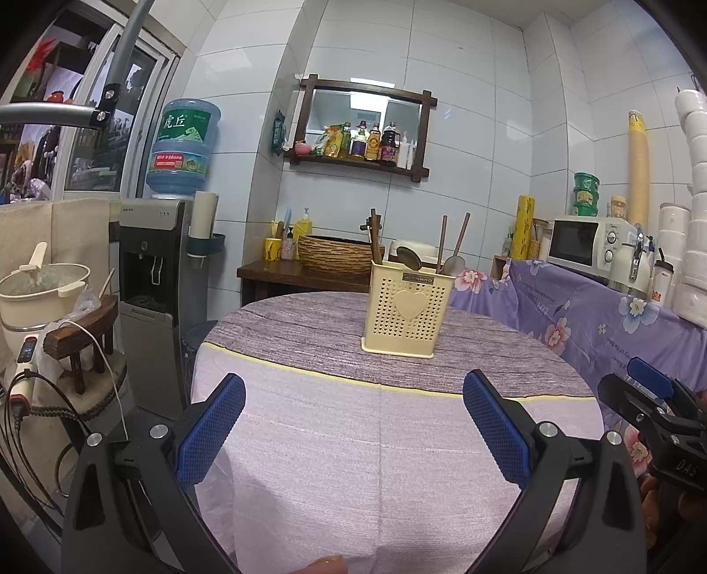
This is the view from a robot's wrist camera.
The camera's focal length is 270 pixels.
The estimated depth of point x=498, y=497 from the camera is 16.8 cm.
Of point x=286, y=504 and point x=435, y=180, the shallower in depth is point x=286, y=504.
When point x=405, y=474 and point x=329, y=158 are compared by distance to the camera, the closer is point x=405, y=474.
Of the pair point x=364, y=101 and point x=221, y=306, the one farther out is point x=364, y=101.
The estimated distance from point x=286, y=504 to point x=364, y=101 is 164.8 cm.
